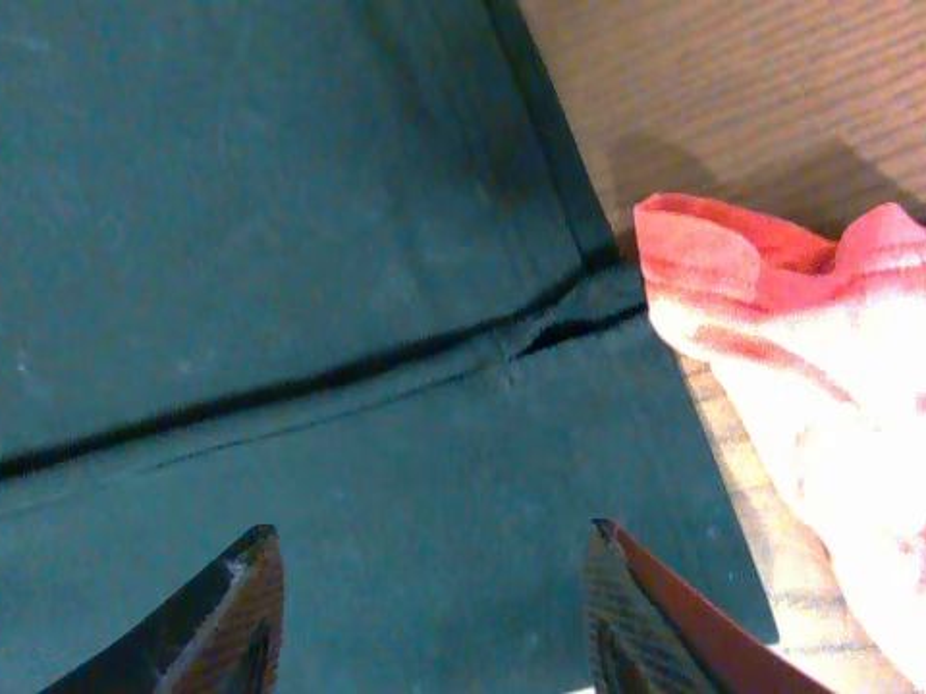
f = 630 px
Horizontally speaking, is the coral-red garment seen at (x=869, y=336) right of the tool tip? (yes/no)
yes
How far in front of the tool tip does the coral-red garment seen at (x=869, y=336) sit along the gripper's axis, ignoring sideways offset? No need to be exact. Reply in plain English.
The coral-red garment seen at (x=869, y=336) lies ahead of the gripper tips, along the gripper axis, by 0.07 metres.
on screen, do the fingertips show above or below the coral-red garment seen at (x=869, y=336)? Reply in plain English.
In the camera image, the fingertips are below the coral-red garment seen at (x=869, y=336).
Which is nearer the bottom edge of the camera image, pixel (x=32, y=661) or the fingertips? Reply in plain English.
Pixel (x=32, y=661) is closer to the bottom edge than the fingertips.
